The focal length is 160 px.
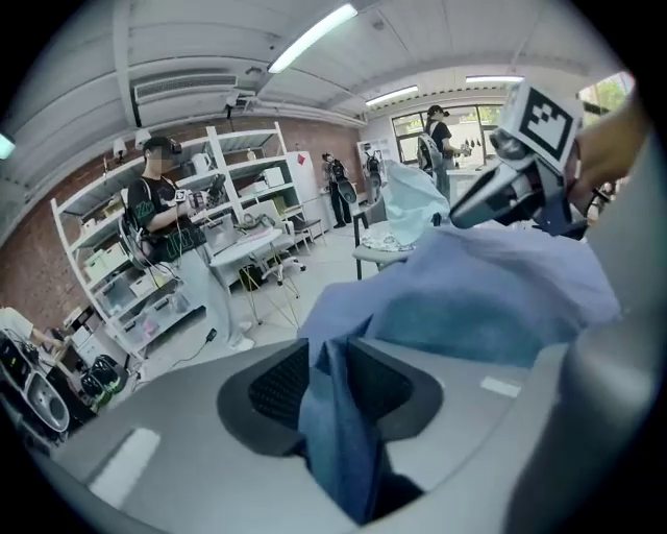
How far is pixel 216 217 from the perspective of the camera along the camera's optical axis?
65.64 inches

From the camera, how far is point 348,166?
428.2 centimetres

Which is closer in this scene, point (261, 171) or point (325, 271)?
point (325, 271)

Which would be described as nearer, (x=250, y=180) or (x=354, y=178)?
(x=250, y=180)

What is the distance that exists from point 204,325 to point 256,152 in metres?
2.74

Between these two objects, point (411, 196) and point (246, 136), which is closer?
point (411, 196)

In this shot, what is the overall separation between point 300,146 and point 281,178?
1.53 metres

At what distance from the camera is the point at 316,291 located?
1.47 meters

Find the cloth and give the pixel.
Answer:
(343, 439)

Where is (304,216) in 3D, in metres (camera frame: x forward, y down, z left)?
(2.582, -0.833, 0.447)

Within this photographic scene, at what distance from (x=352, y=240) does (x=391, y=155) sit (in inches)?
163.21

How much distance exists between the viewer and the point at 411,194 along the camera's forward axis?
83.9 cm

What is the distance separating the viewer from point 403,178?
83.3cm

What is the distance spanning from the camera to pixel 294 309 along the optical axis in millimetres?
1313

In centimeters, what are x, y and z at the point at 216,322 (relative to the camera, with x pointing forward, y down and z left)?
(89.3, 38.5, 77.4)

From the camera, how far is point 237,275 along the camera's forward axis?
1809 millimetres

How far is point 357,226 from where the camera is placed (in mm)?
1001

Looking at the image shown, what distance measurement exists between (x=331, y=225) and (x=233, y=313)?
2.58 meters
